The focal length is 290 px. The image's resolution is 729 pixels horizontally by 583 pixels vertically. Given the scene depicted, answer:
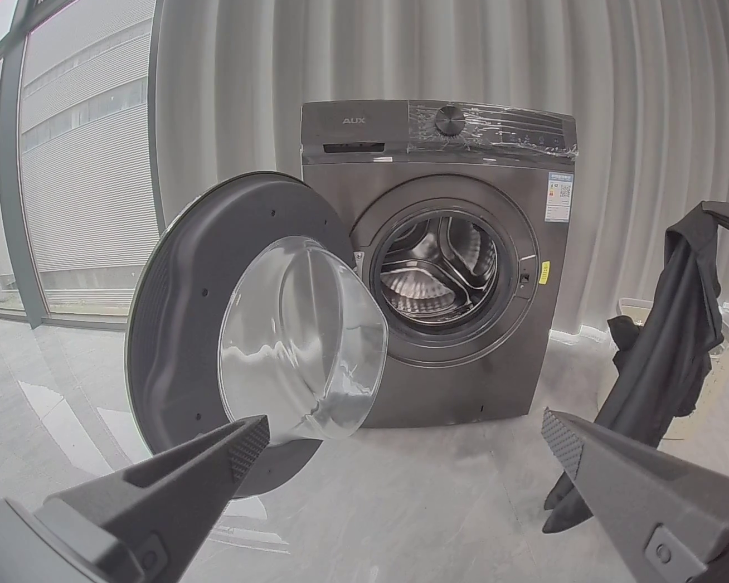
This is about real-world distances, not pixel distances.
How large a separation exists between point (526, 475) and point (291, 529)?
56.8 cm

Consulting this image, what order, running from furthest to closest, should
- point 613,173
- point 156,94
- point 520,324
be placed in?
point 613,173, point 156,94, point 520,324

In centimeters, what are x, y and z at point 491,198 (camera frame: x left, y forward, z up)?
(-25.8, 53.8, 19.1)

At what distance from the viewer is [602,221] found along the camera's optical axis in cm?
89.9

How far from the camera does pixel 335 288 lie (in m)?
0.448

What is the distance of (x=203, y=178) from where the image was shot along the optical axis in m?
0.936

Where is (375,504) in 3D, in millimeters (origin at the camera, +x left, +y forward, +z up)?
(-13, 586, -493)

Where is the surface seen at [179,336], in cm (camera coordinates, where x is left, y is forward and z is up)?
(16.3, 23.5, -4.1)

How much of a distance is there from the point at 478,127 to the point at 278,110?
669mm

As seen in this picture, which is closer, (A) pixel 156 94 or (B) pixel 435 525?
(B) pixel 435 525

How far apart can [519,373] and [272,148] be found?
1008mm

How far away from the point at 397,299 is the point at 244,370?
1.936ft

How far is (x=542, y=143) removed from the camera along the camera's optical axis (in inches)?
18.61

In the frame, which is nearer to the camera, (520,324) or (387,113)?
(387,113)

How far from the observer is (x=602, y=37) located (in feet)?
2.045

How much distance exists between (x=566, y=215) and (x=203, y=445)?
0.701 meters

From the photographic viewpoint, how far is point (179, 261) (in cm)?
23.4

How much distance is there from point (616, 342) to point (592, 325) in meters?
0.673

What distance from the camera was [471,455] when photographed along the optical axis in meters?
0.683

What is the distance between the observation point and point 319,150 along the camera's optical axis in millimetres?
523

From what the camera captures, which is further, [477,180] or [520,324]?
[520,324]

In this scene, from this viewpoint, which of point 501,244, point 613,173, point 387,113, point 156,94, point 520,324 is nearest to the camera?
point 387,113

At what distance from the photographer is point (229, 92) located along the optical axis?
80.6cm
